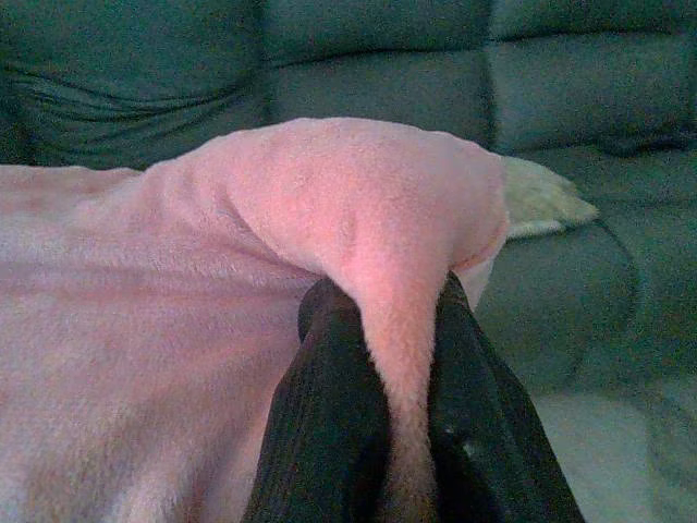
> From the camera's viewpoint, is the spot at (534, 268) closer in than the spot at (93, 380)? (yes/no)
No.
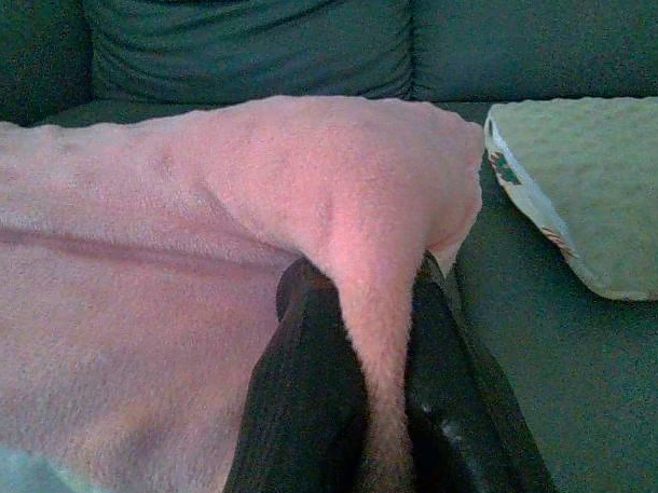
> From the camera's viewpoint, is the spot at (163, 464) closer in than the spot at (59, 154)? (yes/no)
Yes.
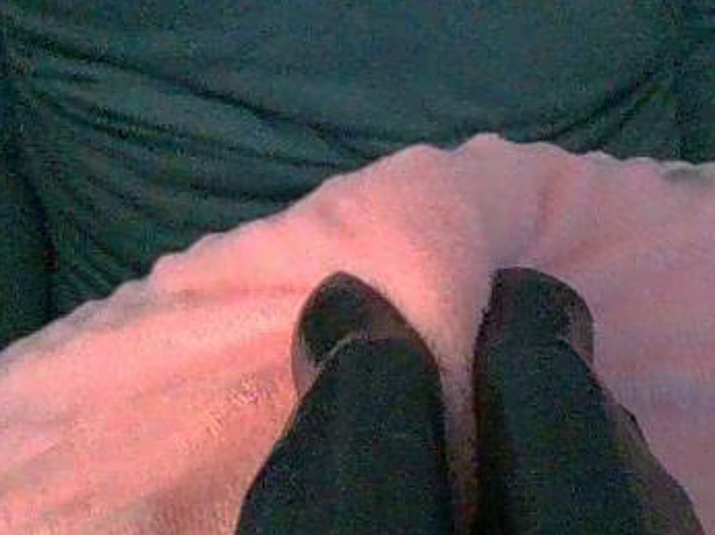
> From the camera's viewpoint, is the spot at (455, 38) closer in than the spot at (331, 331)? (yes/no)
No.
